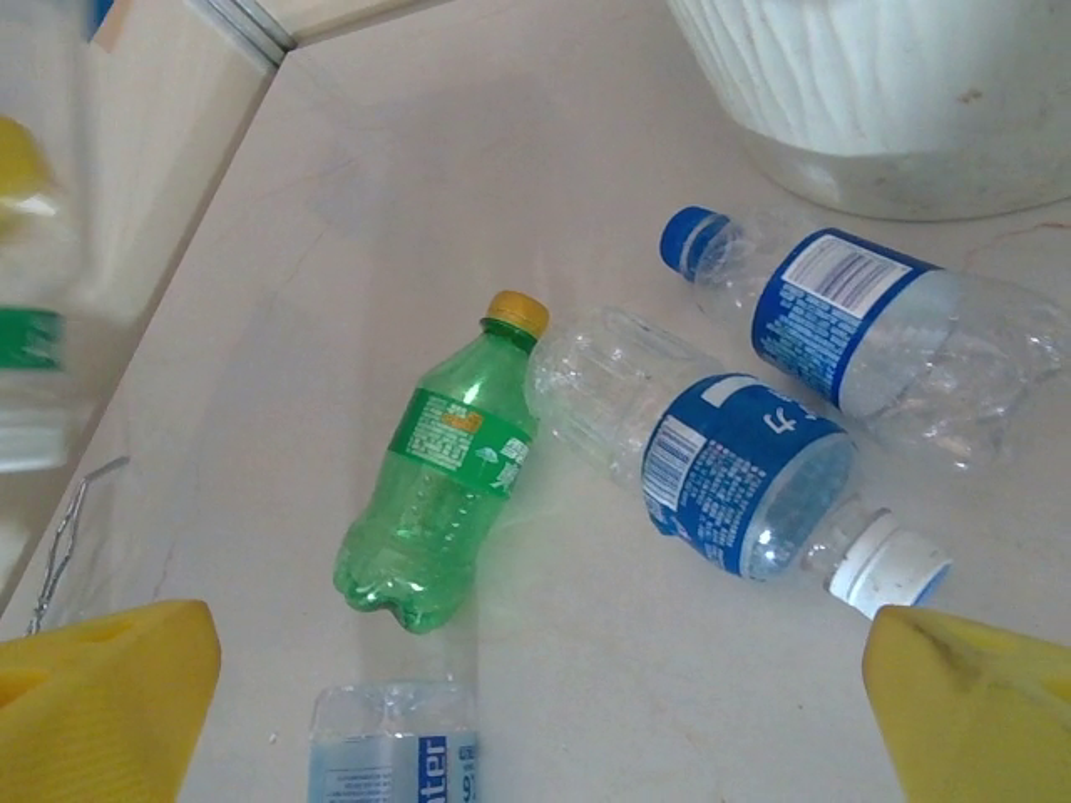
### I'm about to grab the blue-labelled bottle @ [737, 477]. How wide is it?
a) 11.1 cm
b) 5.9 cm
b

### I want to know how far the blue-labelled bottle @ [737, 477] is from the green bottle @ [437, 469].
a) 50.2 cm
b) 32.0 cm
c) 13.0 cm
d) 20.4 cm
c

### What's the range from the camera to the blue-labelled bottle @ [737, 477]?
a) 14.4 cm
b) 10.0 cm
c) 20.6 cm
c

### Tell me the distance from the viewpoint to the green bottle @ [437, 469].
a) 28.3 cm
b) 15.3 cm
a

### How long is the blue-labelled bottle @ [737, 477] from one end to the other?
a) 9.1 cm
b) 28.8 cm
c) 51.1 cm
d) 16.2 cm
d

